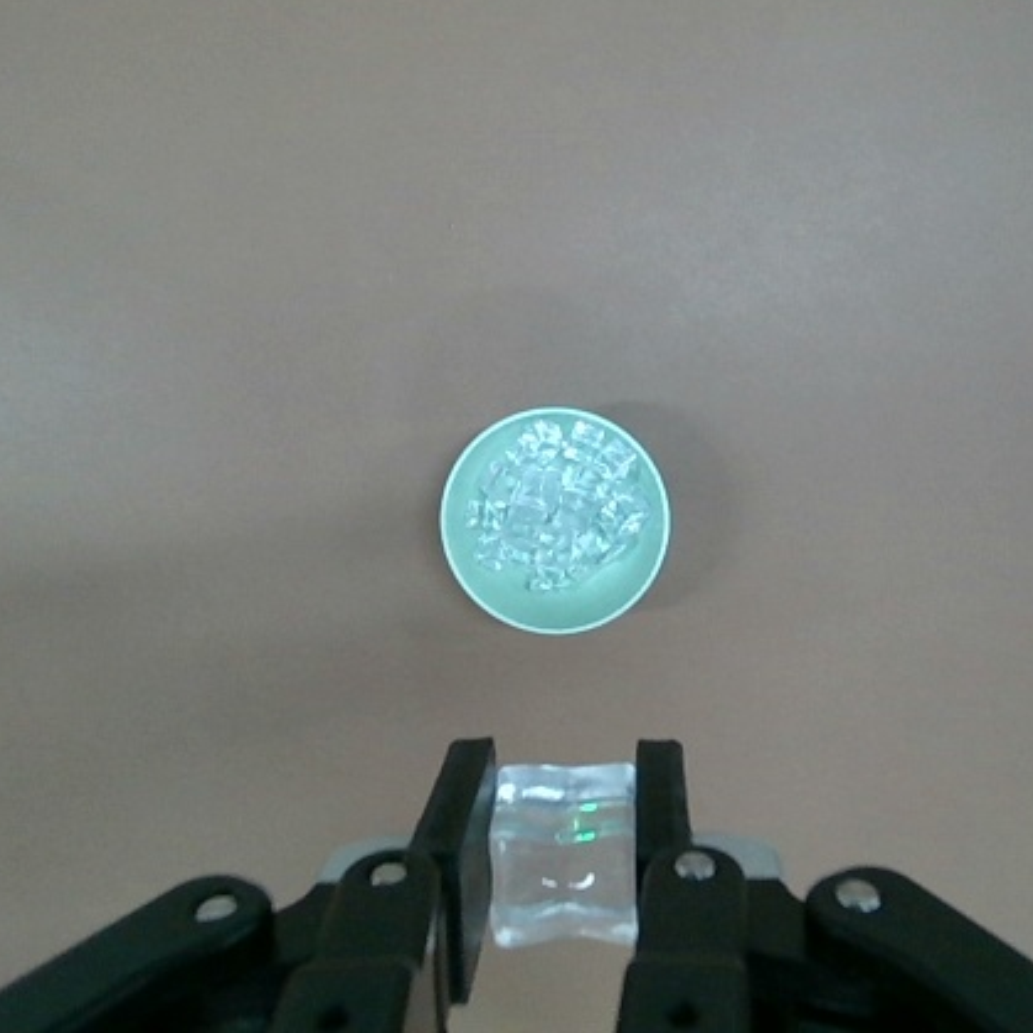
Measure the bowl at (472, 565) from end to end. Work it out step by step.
Real span ≈ 13.6 cm
Opposite edges: (440, 521), (669, 521)
Span in pixels = 669 − 440 = 229 px
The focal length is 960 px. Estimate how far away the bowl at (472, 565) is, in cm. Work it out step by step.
Distance from the camera = focal length × real span / span in pixels = 960 × 13.6 / 229 = 57.0 cm
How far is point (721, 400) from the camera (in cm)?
60.2
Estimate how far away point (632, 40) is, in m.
0.58
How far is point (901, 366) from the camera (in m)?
0.60
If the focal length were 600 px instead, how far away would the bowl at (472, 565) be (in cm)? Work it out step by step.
Distance from the camera = focal length × real span / span in pixels = 600 × 13.6 / 229 = 35.6 cm
